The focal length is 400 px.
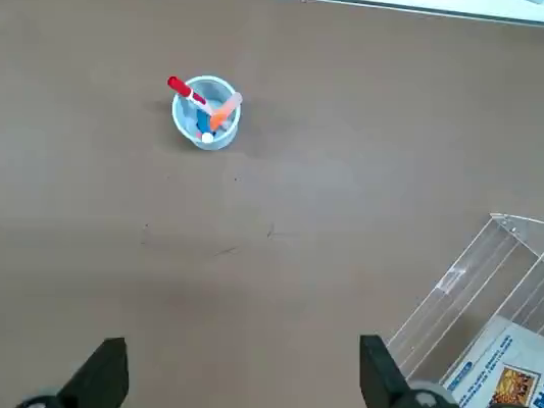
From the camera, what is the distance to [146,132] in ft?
2.023

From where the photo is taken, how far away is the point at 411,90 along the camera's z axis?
0.637 meters

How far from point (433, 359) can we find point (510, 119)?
1.347ft

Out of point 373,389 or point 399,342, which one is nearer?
point 373,389

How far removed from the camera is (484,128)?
25.32 inches

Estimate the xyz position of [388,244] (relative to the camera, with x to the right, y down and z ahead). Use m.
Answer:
(0.186, 0.065, 0.635)

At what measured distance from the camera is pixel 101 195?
612mm

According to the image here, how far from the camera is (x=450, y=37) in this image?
25.22 inches

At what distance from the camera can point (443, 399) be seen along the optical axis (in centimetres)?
9.6

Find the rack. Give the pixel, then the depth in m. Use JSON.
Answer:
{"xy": [492, 292], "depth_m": 0.641}

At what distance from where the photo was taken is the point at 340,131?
632mm

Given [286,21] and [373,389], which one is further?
[286,21]

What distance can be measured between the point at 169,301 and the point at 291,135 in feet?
1.062

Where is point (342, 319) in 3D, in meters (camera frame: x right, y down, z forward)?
(0.112, 0.184, 0.630)

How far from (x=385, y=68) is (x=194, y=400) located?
60.9 centimetres

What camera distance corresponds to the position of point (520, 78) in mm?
646

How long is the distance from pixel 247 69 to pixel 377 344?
0.564 metres
